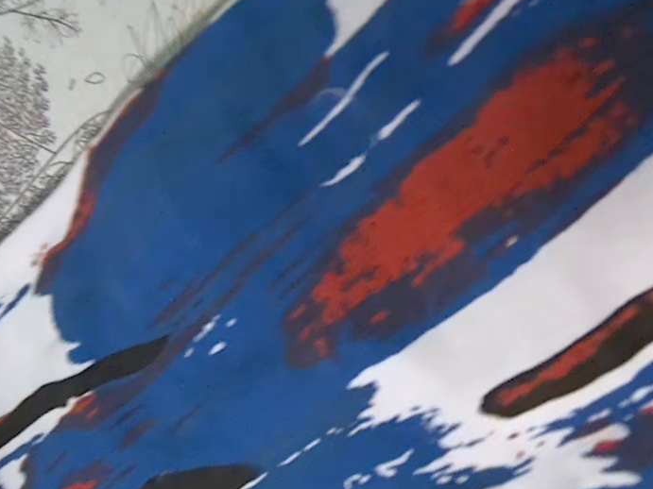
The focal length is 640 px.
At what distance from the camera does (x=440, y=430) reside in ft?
0.596

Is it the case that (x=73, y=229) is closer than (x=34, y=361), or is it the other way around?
(x=73, y=229)

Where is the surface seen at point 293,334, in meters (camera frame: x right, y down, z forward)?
(-0.008, 0.026, 0.204)

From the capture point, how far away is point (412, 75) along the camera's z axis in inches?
6.39

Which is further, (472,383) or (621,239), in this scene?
(472,383)

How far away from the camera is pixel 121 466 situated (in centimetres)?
26.7

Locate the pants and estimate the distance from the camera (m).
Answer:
(532,165), 0.150 m

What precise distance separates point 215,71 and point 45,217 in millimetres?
100

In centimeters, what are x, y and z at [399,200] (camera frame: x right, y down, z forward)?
(2.1, -1.1, 17.3)

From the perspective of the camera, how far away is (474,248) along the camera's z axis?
0.163 m

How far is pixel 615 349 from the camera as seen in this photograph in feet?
0.483

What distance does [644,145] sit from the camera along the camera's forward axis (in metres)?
0.134

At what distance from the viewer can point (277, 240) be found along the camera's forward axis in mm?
199

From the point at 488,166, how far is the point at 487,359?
4.9cm

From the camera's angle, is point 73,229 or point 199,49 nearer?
point 199,49

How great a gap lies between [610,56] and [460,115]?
39mm

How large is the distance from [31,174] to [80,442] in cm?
10.0

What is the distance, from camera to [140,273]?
235 mm
